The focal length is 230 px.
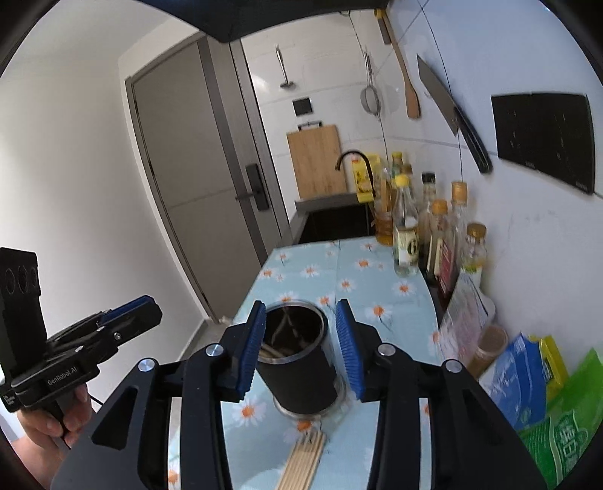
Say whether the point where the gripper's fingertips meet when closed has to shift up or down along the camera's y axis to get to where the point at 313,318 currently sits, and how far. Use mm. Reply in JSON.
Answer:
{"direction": "down", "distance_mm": 51}

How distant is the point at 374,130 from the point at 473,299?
1028 millimetres

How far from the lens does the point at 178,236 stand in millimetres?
1534

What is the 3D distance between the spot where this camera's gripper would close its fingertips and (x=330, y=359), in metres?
0.168

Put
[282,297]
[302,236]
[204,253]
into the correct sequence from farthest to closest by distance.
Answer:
[204,253], [302,236], [282,297]

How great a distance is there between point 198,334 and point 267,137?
1609mm

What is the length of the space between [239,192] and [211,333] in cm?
121.2

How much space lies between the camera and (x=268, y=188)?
4.154ft

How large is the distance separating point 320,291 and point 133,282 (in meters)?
1.304

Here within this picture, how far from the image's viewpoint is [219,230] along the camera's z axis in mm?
1458

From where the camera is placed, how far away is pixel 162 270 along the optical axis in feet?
4.900

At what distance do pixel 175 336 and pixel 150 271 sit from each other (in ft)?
1.771

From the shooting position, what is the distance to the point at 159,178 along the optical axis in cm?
133.1

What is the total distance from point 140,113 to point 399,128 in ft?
5.221

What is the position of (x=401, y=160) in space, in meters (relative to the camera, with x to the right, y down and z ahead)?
(0.344, -0.300, 0.685)

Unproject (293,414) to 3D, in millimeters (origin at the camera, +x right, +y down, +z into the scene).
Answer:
(-9, 250, 289)

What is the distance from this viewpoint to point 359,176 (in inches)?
42.61

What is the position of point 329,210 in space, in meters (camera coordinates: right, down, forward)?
(0.156, -0.199, 1.163)

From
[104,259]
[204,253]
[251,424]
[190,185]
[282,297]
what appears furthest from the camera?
[204,253]

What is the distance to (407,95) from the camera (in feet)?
1.563

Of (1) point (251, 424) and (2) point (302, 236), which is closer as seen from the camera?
(1) point (251, 424)

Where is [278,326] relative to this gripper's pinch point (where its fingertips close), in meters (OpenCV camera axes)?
(-0.030, 0.069, 0.179)

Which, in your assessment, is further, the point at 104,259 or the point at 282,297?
the point at 104,259

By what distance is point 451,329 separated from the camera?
11.09 inches

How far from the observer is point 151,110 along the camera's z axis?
1.097 m

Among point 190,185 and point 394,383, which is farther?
point 190,185

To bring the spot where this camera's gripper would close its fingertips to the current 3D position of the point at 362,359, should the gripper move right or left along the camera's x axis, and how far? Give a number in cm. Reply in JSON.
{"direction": "right", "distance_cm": 2.2}
